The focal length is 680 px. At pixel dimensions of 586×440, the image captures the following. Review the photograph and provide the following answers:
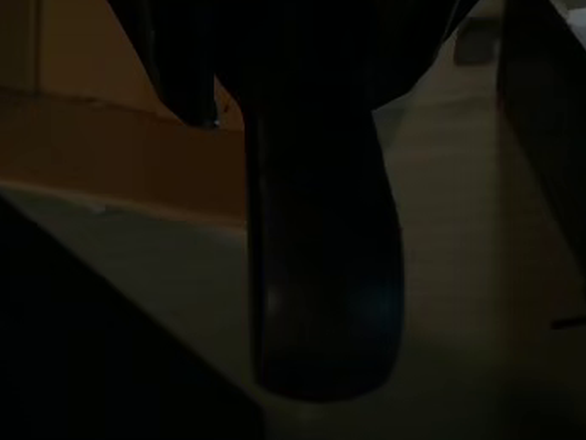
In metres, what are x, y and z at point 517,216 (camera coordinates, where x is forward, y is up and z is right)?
(0.926, 0.006, 0.293)

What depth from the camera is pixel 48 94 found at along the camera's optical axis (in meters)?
0.766

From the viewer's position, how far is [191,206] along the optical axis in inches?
27.78

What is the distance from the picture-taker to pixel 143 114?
31.01 inches

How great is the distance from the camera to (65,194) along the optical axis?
67.9 cm

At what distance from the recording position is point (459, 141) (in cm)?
85.4

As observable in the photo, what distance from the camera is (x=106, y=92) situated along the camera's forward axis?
2.533 feet

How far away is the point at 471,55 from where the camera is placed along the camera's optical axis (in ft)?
2.560

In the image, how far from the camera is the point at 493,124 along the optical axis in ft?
2.766

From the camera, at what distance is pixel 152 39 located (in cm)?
7.4

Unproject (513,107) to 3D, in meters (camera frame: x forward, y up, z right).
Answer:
(0.785, 0.128, 0.246)

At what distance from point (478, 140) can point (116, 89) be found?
0.444 meters

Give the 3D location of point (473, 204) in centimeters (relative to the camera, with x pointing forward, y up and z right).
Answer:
(91.3, 2.2, 23.3)

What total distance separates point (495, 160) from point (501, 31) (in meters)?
0.174
